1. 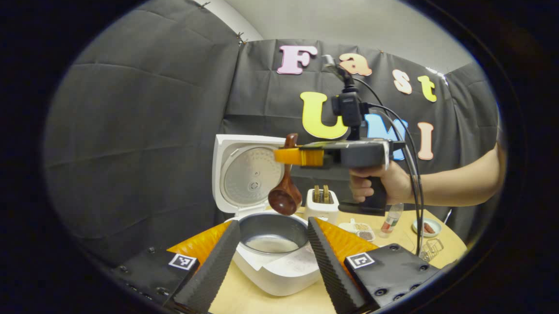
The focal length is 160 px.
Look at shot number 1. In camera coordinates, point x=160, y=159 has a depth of 24.5 in.
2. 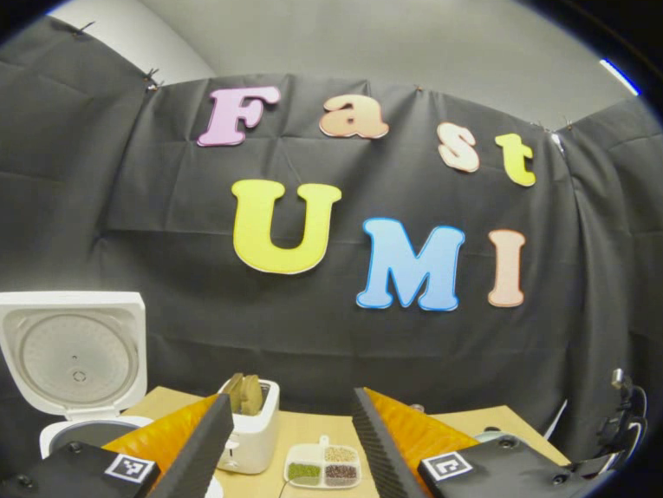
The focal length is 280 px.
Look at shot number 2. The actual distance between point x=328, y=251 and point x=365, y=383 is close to 20.6 in.
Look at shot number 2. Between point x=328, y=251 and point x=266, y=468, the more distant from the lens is point x=328, y=251.
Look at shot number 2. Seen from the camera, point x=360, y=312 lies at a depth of 34.1 in.
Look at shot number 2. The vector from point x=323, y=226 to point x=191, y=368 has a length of 28.6 in.
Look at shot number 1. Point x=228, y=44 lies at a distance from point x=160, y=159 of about 42.1 in.
